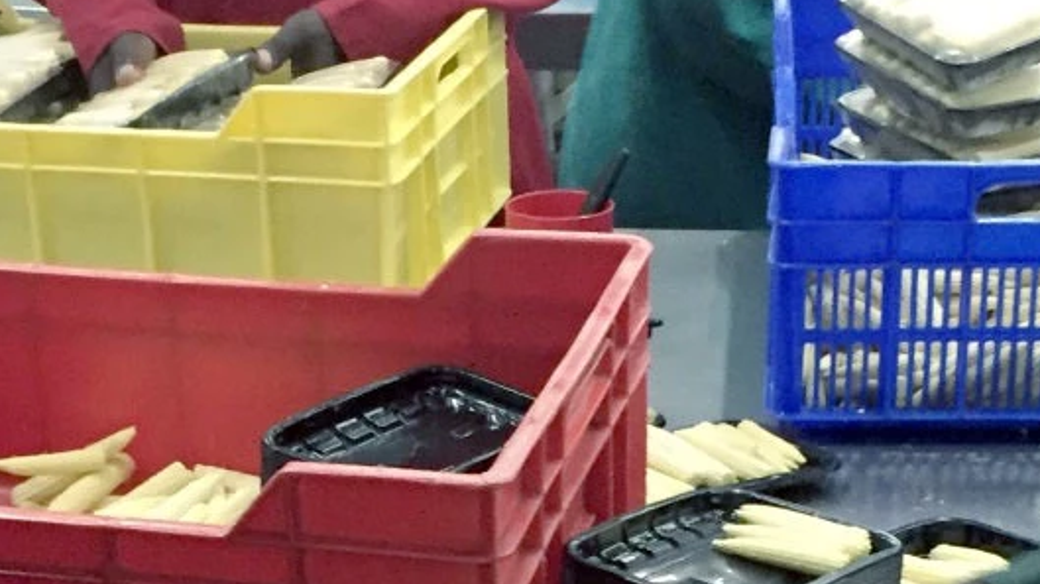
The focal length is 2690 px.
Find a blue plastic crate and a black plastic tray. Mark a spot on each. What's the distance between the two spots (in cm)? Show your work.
Blue plastic crate: pixel (944, 246), depth: about 183.4 cm
Black plastic tray: pixel (405, 425), depth: about 167.4 cm
Offset across the image: about 37.3 cm
Depth offset = 183.4 - 167.4 = 16.0 cm
Total distance = sqrt(offset across the image^2 + depth offset^2) = sqrt(37.3^2 + 16.0^2) = 40.6 cm
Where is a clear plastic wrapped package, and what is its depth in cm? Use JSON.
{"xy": [966, 16], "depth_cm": 191.3}
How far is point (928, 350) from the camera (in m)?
1.869
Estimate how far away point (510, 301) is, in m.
1.756
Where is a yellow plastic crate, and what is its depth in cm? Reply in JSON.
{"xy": [132, 179], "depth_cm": 186.8}
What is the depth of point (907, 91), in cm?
193.3
